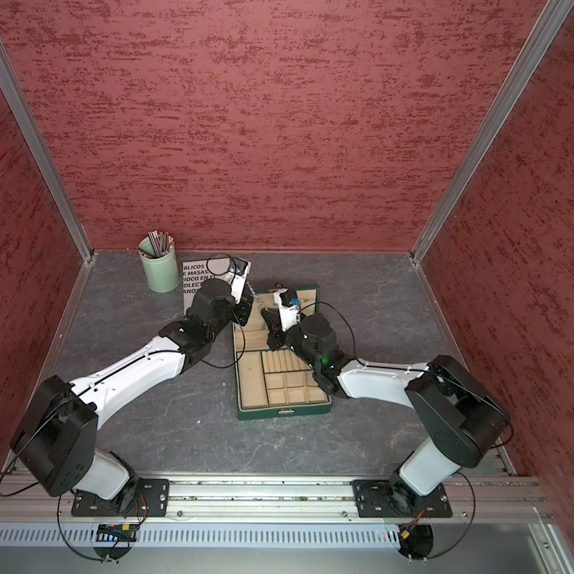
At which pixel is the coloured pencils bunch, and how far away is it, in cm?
(160, 243), 106.3 cm
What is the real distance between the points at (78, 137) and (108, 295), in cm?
47.0
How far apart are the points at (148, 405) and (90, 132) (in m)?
0.740
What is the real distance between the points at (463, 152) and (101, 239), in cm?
116.6
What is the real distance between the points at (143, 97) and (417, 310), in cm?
99.2
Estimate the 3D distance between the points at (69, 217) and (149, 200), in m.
0.271
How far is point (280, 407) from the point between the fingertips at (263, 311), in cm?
23.6
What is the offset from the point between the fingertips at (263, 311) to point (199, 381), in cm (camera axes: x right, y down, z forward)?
-16.9, 19.3, 4.4
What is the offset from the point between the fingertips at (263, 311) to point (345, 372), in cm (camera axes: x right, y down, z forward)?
13.7, 10.0, -22.8
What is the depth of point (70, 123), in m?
0.914
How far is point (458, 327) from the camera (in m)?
1.057
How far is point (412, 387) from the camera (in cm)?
49.4
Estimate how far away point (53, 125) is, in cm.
92.0
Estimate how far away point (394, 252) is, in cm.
126.0
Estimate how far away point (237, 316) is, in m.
0.750
